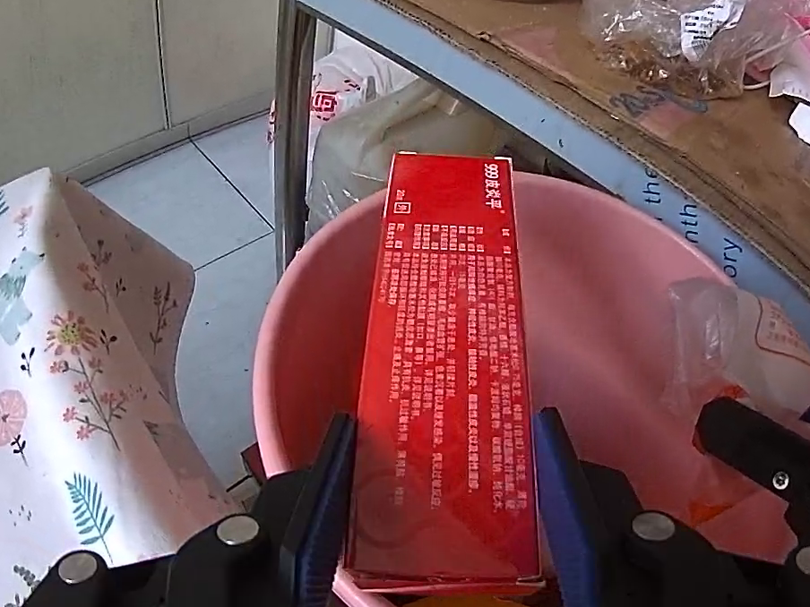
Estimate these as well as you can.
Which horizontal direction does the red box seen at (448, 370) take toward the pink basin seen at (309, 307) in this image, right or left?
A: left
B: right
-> A
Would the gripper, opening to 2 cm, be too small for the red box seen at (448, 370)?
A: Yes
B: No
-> A
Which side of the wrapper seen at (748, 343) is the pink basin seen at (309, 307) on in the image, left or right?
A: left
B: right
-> A
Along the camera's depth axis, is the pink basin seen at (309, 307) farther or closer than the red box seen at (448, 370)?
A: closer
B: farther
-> B
